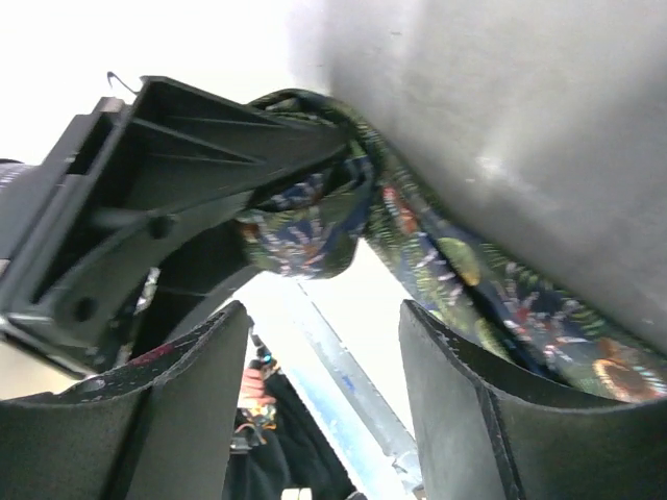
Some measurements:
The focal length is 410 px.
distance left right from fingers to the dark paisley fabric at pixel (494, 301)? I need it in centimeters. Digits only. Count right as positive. +6
